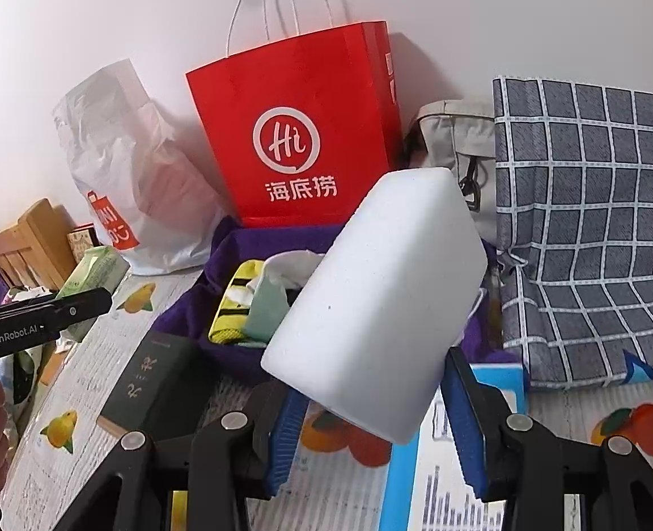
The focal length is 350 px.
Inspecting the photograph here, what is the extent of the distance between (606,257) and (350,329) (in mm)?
351

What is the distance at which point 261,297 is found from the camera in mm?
323

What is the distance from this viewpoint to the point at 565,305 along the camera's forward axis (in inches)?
11.08

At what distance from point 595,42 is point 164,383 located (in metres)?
0.637

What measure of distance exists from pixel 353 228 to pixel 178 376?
256 millimetres

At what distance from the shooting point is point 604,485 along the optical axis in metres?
0.044

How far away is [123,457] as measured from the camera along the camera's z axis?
6.1 centimetres

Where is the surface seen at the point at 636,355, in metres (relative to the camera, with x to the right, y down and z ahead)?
(0.263, 0.080, 0.206)

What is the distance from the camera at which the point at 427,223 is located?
0.103 metres

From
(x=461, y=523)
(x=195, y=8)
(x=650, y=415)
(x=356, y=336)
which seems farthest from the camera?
(x=195, y=8)

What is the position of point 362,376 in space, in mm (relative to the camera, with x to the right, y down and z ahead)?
(9, 29, 86)

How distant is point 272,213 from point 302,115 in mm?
149

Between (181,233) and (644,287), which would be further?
(181,233)

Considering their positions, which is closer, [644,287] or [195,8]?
[644,287]

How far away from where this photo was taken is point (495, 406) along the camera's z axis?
3.01 inches

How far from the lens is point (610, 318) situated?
0.250 meters

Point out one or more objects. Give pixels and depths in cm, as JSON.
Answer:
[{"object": "blue box", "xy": [444, 504], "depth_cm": 15.9}, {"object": "white sponge block", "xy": [387, 299], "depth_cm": 9.3}]

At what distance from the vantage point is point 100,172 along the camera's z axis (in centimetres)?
38.7
